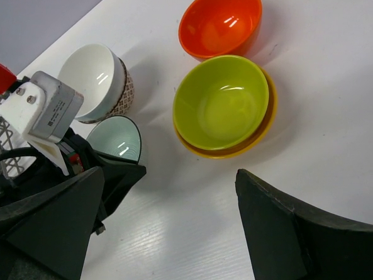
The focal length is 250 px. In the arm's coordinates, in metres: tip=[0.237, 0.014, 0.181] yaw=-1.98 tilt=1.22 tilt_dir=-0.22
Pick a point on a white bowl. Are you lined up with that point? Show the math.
White bowl: at (93, 79)
Spot straight below the gripper: (240, 197)
Offset right in the image ≈ -0.203 m
Offset up in the image ≈ 0.183 m
Image right, in the arm's axes = (cos(yaw), sin(yaw)) = (cos(-1.98), sin(-1.98)) = (-0.398, -0.917)
Image up, in the arm's axes = (-sin(yaw), cos(yaw)) = (0.917, -0.398)
Move = offset right × image right + offset up × image up = -0.203 × (-0.398, -0.917) + 0.183 × (0.917, -0.398) = (0.249, 0.113) m
Goal = tip + move = (0.237, 0.014) + (0.249, 0.113) = (0.486, 0.127) m
Length of the move = √(0.249² + 0.113²) = 0.273 m
Lined up (within 0.02 m)? 0.273 ≥ 0.02, so no
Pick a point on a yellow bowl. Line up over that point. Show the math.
Yellow bowl: at (222, 151)
Spot straight below the gripper: (240, 197)
Offset right in the image ≈ -0.004 m
Offset up in the image ≈ 0.045 m
Image right, in the arm's axes = (cos(yaw), sin(yaw)) = (cos(-1.98), sin(-1.98)) = (-0.398, -0.917)
Image up, in the arm's axes = (-sin(yaw), cos(yaw)) = (0.917, -0.398)
Move = offset right × image right + offset up × image up = -0.004 × (-0.398, -0.917) + 0.045 × (0.917, -0.398) = (0.043, -0.014) m
Goal = tip + move = (0.237, 0.014) + (0.043, -0.014) = (0.280, 0.000) m
Length of the move = √(0.043² + (-0.014)²) = 0.045 m
Lined up to begin with (within 0.02 m)? 0.045 ≥ 0.02, so no
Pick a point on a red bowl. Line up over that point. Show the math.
Red bowl: at (219, 25)
Spot straight below the gripper: (240, 197)
Offset right in the image ≈ -0.007 m
Offset up in the image ≈ 0.234 m
Image right, in the arm's axes = (cos(yaw), sin(yaw)) = (cos(-1.98), sin(-1.98)) = (-0.398, -0.917)
Image up, in the arm's axes = (-sin(yaw), cos(yaw)) = (0.917, -0.398)
Move = offset right × image right + offset up × image up = -0.007 × (-0.398, -0.917) + 0.234 × (0.917, -0.398) = (0.217, -0.087) m
Goal = tip + move = (0.237, 0.014) + (0.217, -0.087) = (0.454, -0.073) m
Length of the move = √(0.217² + (-0.087)²) = 0.234 m
Lined up to begin with (within 0.02 m)? 0.234 ≥ 0.02, so no
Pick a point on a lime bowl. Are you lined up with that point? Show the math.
Lime bowl: at (222, 101)
Spot straight below the gripper: (240, 197)
Offset right in the image ≈ -0.010 m
Offset up in the image ≈ 0.120 m
Image right, in the arm's axes = (cos(yaw), sin(yaw)) = (cos(-1.98), sin(-1.98)) = (-0.398, -0.917)
Image up, in the arm's axes = (-sin(yaw), cos(yaw)) = (0.917, -0.398)
Move = offset right × image right + offset up × image up = -0.010 × (-0.398, -0.917) + 0.120 × (0.917, -0.398) = (0.114, -0.039) m
Goal = tip + move = (0.237, 0.014) + (0.114, -0.039) = (0.351, -0.025) m
Length of the move = √(0.114² + (-0.039)²) = 0.120 m
Lined up (within 0.02 m)? 0.120 ≥ 0.02, so no
